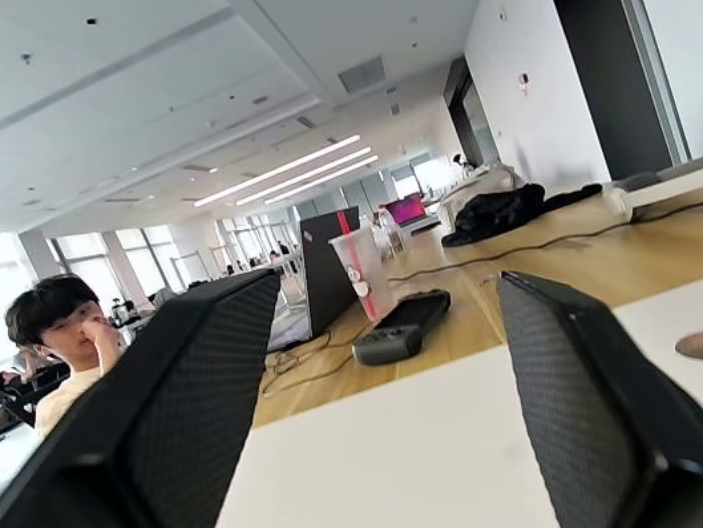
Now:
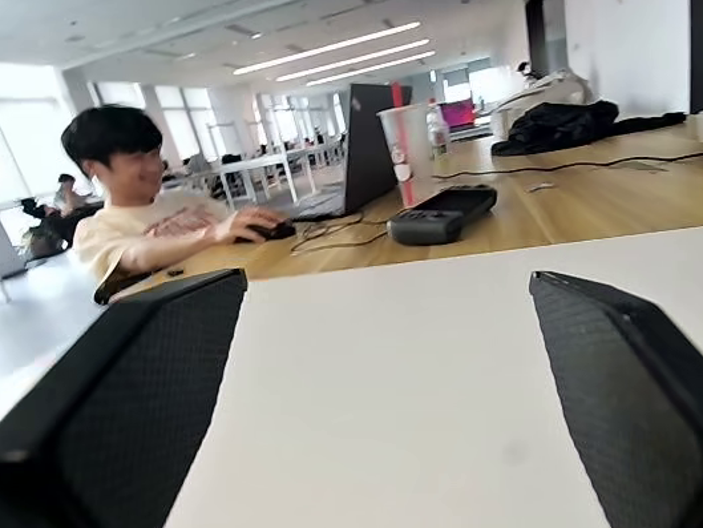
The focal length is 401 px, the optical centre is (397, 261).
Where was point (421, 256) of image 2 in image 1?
[388, 376]
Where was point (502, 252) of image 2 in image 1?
[461, 359]
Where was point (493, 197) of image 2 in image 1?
[447, 299]
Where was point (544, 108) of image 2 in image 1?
[480, 199]
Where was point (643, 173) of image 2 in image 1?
[572, 252]
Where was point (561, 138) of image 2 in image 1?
[500, 223]
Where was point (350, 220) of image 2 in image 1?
[318, 343]
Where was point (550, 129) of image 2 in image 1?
[490, 216]
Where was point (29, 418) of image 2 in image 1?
on the gripper
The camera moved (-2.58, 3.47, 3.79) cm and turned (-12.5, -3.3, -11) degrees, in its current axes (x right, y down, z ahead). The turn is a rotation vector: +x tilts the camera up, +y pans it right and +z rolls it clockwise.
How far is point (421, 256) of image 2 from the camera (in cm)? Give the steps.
Match in image 1: (388, 376)
Lens distortion: small
With the camera's turn undone = (388, 376) rotated by (12.5, 3.3, 11) degrees = (398, 284)
Parallax in y = 284 − 256 = 28 px
Pixels from centre = 284 − 261 = 23 px
Depth = (focal length × move down − pixels from centre × move ahead) / parallax = (401 × 3.47 − 23 × 3.79) / 28 = (1391.47 − 87.17) / 28 = 1304.3 / 28 = 46.6 cm
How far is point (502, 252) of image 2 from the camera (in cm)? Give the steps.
Match in image 1: (461, 359)
Lens distortion: small
With the camera's turn undone = (461, 359) rotated by (12.5, 3.3, 11) degrees = (471, 283)
Parallax in x = 471 − 502 = -31 px
Pixels from centre = 471 − 397 = 74 px
Depth = (focal length × move right − pixels from centre × move ahead) / parallax = (401 × (-2.58) − 74 × 3.79) / (-31) = (-1034.58 − 280.46) / (-31) = -1315.04 / (-31) = 42.4 cm
